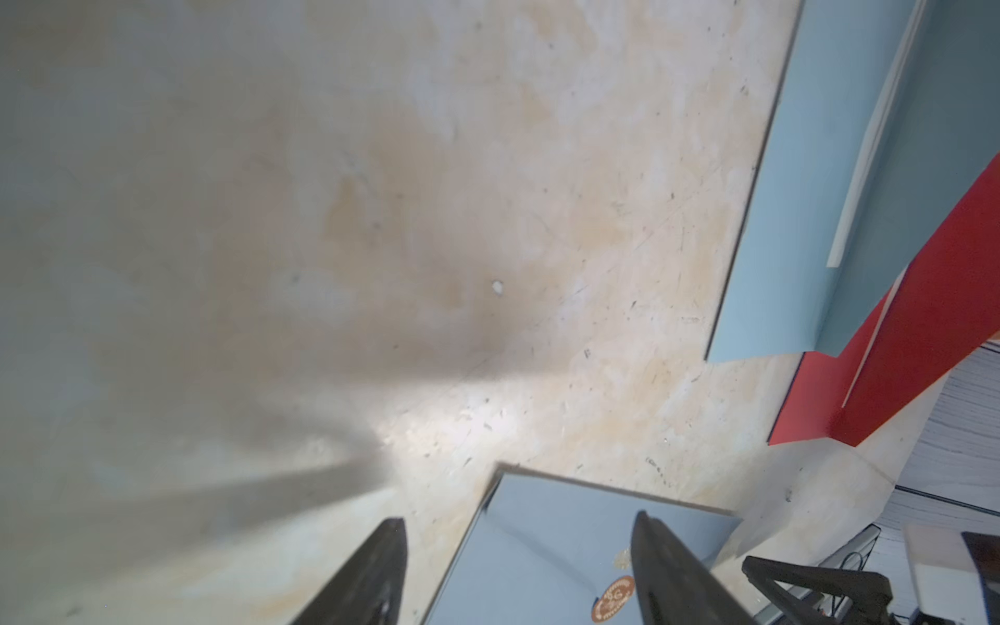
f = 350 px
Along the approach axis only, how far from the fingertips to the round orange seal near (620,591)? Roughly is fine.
0.05 m
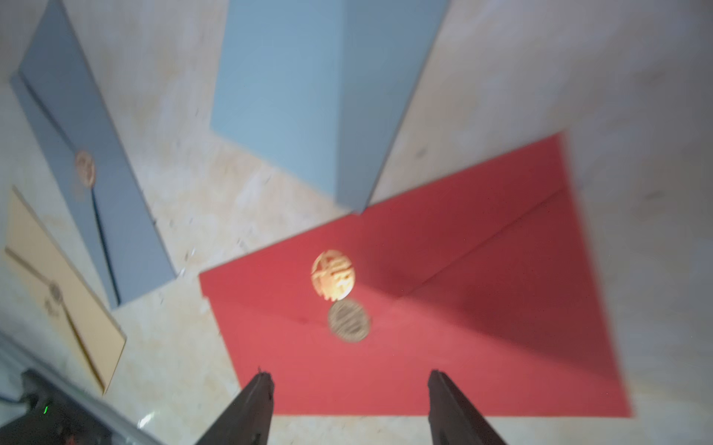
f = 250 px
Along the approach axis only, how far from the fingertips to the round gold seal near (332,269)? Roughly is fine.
0.05 m
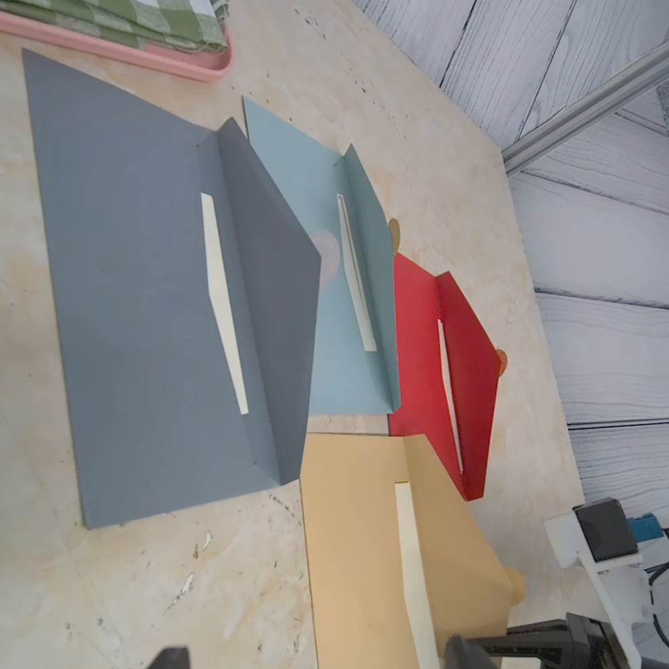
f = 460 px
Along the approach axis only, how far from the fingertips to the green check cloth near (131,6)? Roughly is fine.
0.26 m
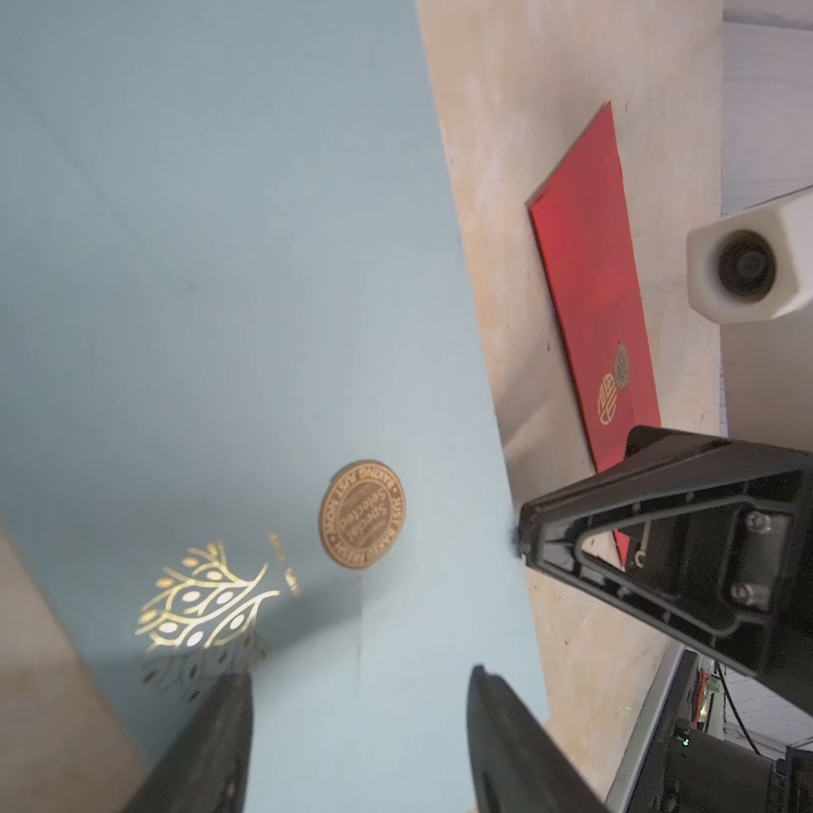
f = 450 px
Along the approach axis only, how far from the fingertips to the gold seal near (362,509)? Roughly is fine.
0.03 m
